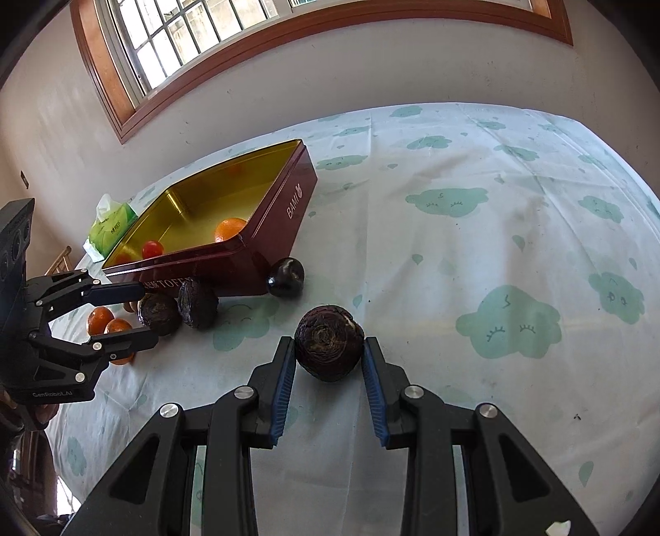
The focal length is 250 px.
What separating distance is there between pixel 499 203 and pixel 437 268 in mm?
97

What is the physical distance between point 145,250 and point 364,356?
11.11 inches

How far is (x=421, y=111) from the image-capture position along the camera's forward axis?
37.9cm

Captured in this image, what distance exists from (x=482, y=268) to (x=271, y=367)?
135 millimetres

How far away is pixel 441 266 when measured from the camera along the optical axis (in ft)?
0.493

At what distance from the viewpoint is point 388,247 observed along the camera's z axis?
17.4 cm

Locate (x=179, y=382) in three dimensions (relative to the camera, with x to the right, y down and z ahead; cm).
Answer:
(-10.6, 7.2, 14.7)

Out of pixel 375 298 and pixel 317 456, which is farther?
pixel 375 298

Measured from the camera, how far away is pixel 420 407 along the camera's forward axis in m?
0.067

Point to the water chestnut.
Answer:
(328, 344)

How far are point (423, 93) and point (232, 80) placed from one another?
20.05 inches

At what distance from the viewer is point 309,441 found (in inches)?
4.15

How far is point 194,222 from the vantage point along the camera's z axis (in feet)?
1.004

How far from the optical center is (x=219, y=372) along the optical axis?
146 millimetres

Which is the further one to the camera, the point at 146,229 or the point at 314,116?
the point at 314,116

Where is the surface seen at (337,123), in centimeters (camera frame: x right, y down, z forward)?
(1.6, -30.7, 42.7)

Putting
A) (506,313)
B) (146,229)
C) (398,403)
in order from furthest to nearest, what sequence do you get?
1. (146,229)
2. (506,313)
3. (398,403)

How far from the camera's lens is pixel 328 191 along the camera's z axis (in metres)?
0.250
